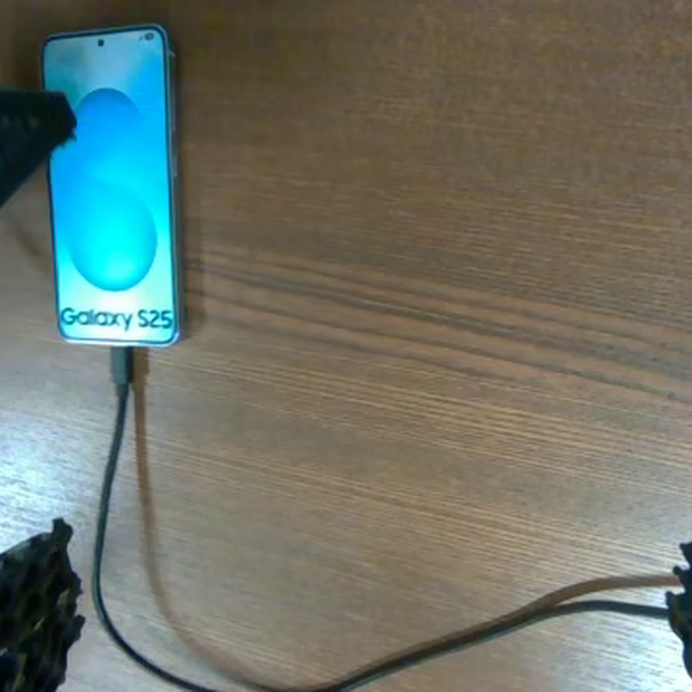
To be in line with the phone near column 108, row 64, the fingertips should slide 13.0 cm to the left.
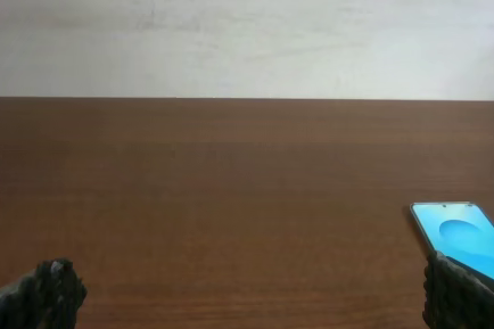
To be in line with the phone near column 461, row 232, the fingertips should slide 19.0 cm to the right.
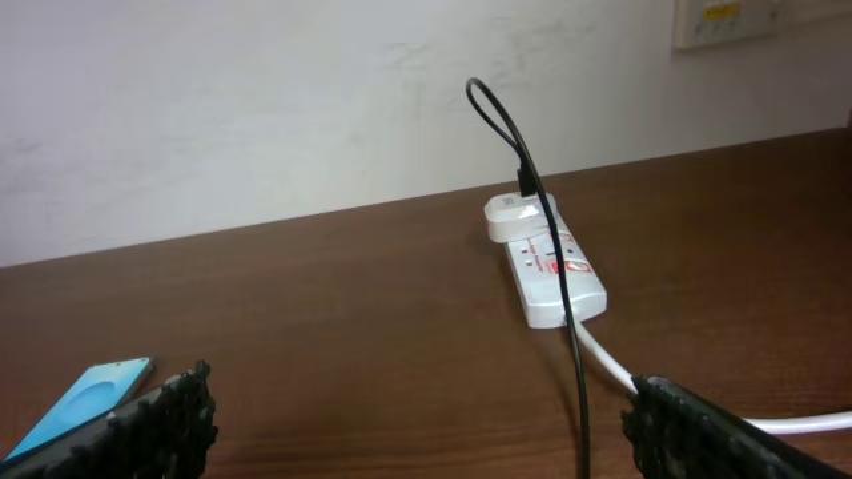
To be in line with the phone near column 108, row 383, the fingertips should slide 27.7 cm to the left.
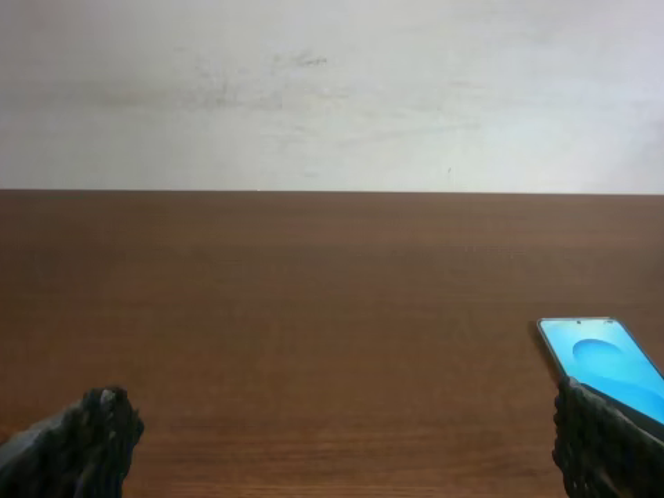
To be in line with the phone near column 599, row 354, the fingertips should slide 19.0 cm to the right.
